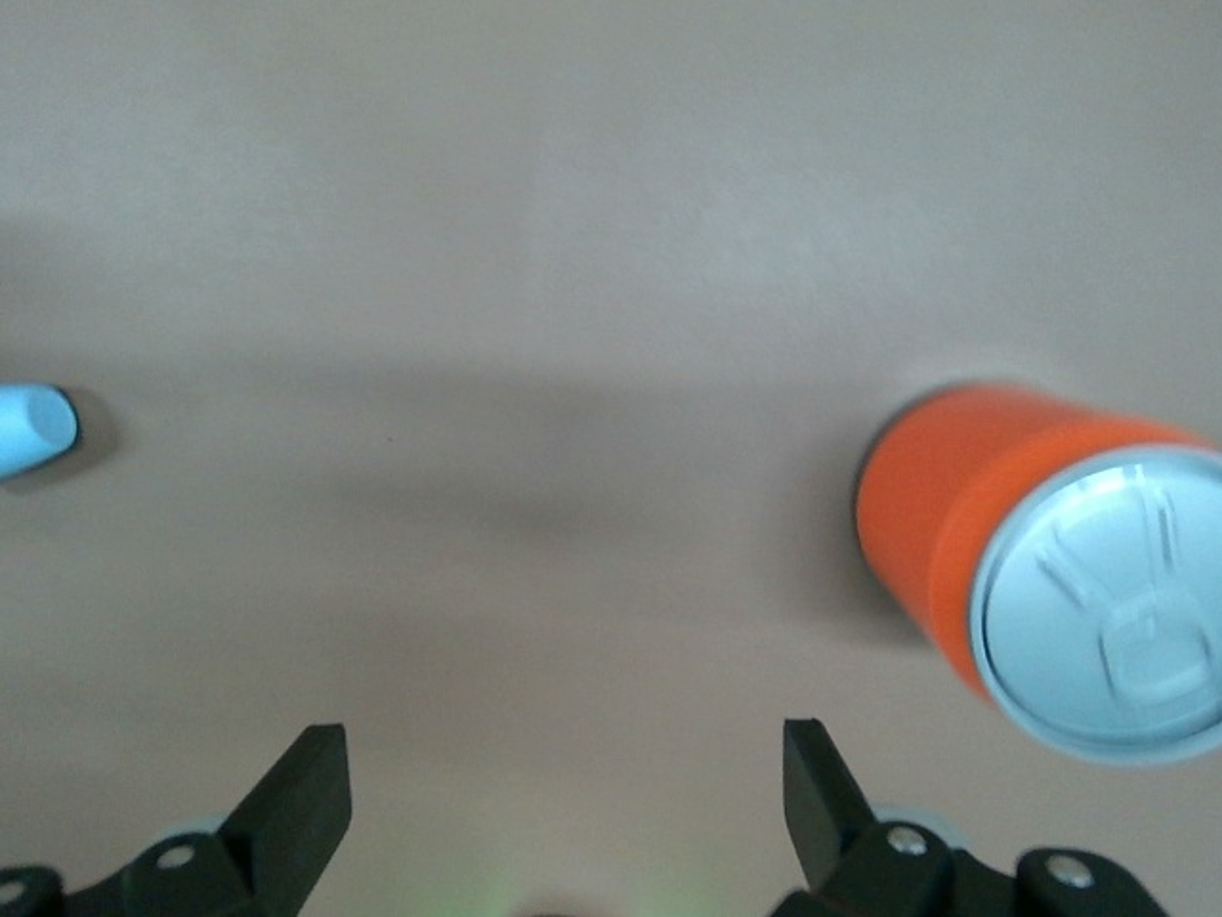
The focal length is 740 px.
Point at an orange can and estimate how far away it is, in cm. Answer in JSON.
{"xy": [1041, 530], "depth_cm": 35.9}
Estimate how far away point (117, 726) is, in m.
0.668
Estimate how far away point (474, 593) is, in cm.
61.0
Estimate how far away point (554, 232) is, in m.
0.541
